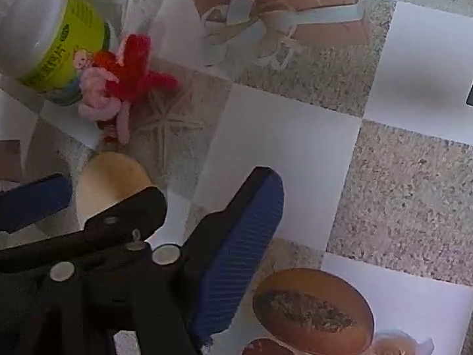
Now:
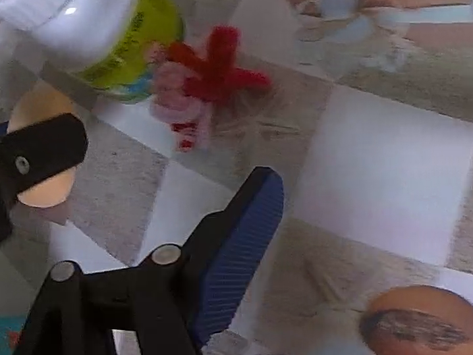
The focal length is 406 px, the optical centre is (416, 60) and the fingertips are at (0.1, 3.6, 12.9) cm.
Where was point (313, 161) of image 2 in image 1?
[213, 154]
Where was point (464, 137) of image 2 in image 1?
[346, 130]
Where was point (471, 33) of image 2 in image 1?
[355, 32]
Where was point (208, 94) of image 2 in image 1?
[124, 95]
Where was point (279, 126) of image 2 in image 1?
[187, 122]
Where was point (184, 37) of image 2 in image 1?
[109, 45]
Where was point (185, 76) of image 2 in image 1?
[106, 79]
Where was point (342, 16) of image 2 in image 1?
[240, 20]
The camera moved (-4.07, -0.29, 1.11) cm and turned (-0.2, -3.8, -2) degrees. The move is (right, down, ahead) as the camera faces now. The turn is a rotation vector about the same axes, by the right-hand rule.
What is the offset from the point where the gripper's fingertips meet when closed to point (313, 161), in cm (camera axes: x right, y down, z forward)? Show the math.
Match in image 1: (213, 154)
Lens distortion: too large to triangulate
Depth: about 16.1 cm
Right of the camera: about -4.3 cm
Down from the camera: about 4.2 cm
Offset = (right, down, depth) - fingertips = (-4.3, 4.2, 16.1) - (0.1, 3.6, 12.9) = (-4.4, 0.6, 3.2) cm
Between the fingers? no
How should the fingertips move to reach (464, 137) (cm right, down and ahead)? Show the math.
Match in image 1: (346, 130)
Lens distortion: small
Corrected for the turn = (346, 130) rotated by (0.2, 3.8, 2) degrees = (371, 126)
Disparity in x = 371 - 464 = -93 px
Pixels from centre = 371 - 416 = -45 px
Depth = (focal length * move right - pixels from centre * move ahead) / disparity = (406 * (-4.07) - (-45) * 1.11) / (-93) = (-1652.42 - (-49.95)) / (-93) = -1602.47 / (-93) = 17.2 cm
Right of the camera = (x - centre x) * depth / focal length = (464 - 416) * 17.2 / 406 = 2.0 cm
Down from the camera = (y - centre y) * depth / focal length = (137 - 60) * 17.2 / 406 = 3.3 cm
Offset = (right, down, depth) - fingertips = (2.0, 3.3, 17.2) - (0.1, 3.6, 12.9) = (1.9, -0.3, 4.3) cm
Between the fingers? no
